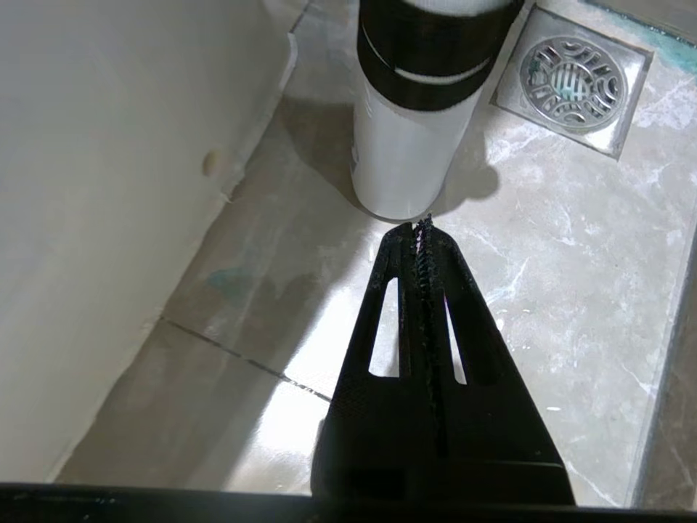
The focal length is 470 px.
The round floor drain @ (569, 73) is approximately 8.5 cm in width.
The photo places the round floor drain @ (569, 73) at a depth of 37.6 cm.
